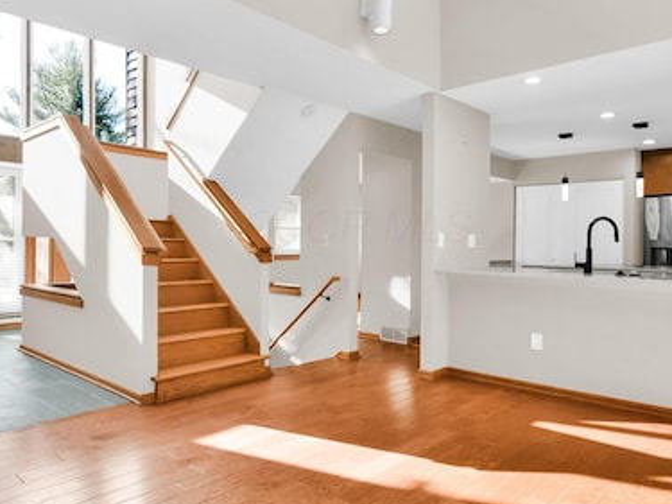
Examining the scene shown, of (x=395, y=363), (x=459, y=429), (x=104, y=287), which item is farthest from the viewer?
(x=395, y=363)

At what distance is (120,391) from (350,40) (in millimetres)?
3115

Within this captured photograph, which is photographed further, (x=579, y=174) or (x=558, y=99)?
(x=579, y=174)

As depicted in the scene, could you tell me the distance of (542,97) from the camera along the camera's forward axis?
14.6 ft

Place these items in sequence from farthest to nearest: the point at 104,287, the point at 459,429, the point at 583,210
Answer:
the point at 583,210 → the point at 104,287 → the point at 459,429

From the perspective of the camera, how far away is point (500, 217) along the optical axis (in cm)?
759

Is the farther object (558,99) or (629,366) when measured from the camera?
(558,99)

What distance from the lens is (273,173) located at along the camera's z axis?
544 cm

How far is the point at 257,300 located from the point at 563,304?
2584 mm

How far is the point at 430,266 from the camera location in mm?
4521

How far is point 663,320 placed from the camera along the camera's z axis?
11.9 feet

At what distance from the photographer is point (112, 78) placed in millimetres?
8649

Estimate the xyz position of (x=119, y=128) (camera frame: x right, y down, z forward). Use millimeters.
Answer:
(-3622, -2094, 8690)

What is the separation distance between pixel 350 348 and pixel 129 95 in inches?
240

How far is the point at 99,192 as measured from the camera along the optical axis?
414 cm

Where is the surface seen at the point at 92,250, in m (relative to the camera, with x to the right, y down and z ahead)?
(-1.99, -0.03, 4.30)

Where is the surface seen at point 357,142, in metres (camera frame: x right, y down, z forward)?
(0.24, -1.19, 5.51)

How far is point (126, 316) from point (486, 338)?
9.75ft

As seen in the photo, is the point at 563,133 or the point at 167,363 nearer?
the point at 167,363

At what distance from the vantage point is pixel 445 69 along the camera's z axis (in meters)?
4.27

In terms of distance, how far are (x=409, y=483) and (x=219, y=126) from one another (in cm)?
361

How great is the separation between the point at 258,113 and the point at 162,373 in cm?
234

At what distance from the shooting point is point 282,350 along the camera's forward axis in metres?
6.69
